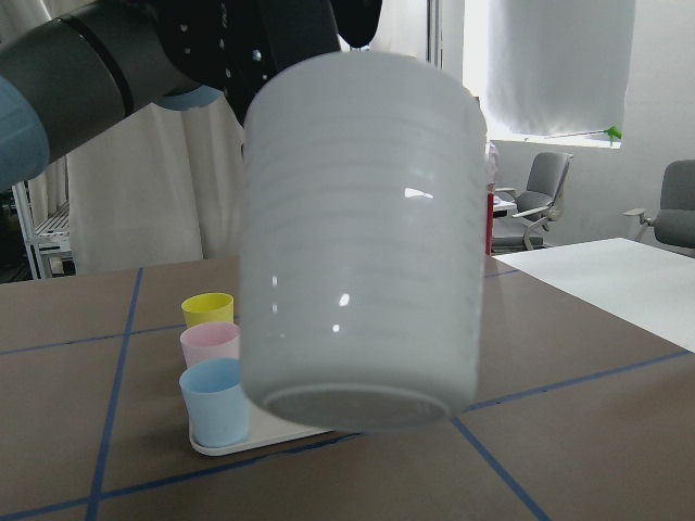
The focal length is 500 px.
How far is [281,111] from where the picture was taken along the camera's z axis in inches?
5.80

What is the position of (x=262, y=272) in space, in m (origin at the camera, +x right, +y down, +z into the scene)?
(-0.024, 0.004, 0.138)

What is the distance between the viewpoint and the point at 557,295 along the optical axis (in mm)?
956

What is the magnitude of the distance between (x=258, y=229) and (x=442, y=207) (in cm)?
5.2

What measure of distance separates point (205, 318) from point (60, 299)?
0.50 metres

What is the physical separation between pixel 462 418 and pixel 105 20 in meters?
0.53

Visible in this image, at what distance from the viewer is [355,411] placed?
141 mm

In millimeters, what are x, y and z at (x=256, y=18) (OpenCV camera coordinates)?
(-37, -97, 204)

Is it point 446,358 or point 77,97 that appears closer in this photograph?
point 446,358

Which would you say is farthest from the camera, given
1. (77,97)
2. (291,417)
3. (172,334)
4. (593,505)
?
(172,334)

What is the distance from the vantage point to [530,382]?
0.67m

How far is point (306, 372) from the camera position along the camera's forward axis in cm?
12.4

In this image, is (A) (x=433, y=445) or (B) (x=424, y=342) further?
(A) (x=433, y=445)

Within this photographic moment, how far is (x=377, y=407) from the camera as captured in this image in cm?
13.7

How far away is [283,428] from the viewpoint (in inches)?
23.37

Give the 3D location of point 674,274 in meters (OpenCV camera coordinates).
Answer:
(0.861, 0.040, 1.323)

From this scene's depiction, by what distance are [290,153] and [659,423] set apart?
24.32 inches

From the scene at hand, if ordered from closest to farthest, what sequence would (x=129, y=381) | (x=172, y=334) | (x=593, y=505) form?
(x=593, y=505) < (x=129, y=381) < (x=172, y=334)

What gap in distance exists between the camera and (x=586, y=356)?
2.404ft

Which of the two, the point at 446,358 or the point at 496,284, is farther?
the point at 496,284

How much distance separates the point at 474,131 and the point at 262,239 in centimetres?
7.1

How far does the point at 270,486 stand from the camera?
0.51 m

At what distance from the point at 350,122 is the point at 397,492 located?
0.45 metres
